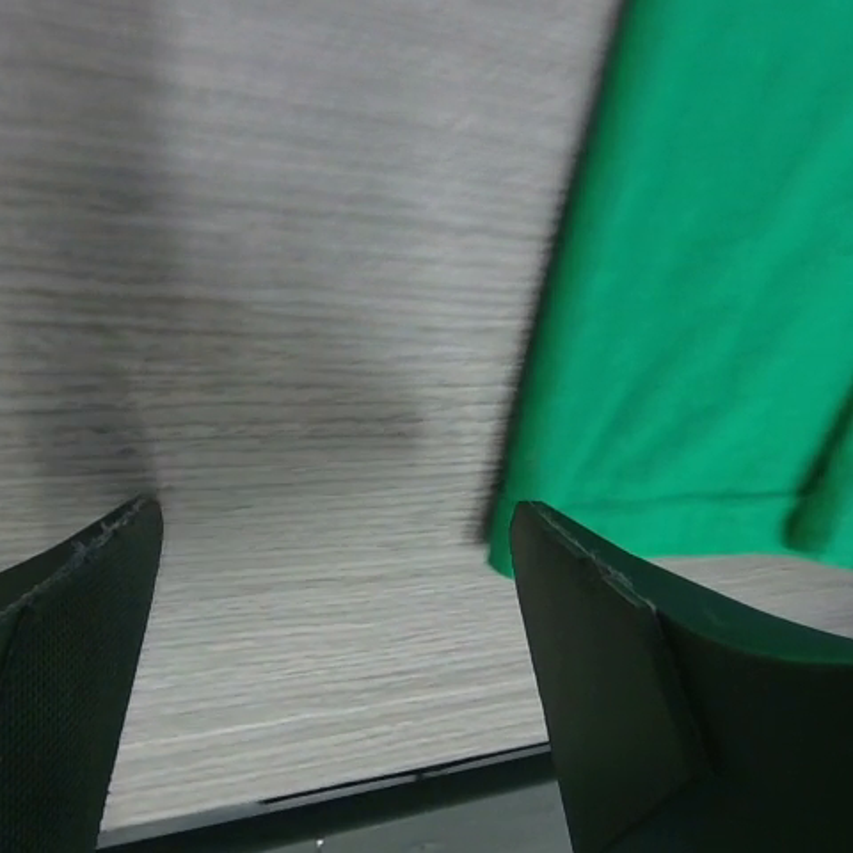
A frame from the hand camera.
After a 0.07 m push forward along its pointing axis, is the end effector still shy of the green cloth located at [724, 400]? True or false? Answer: false
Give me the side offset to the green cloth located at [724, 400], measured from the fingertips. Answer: That's 10.9 cm right.
